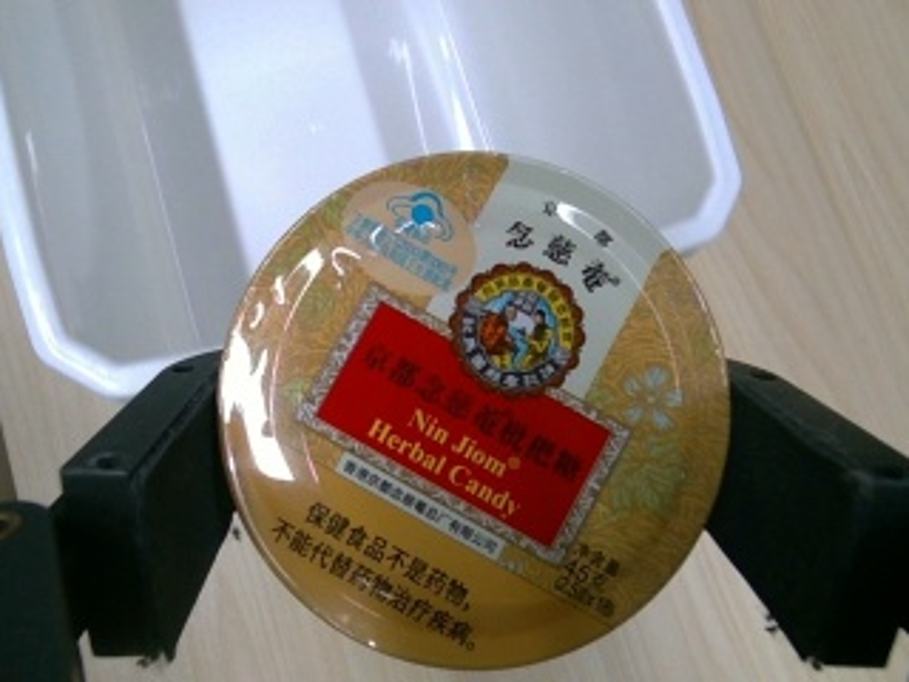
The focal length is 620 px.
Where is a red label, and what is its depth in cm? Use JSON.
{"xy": [507, 450], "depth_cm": 8.0}
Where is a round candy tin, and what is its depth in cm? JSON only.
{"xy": [472, 373], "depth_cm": 8.0}
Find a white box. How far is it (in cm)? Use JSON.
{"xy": [180, 115], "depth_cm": 28.4}
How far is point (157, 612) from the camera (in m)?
0.07
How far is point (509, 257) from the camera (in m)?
0.08
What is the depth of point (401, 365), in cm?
8.0
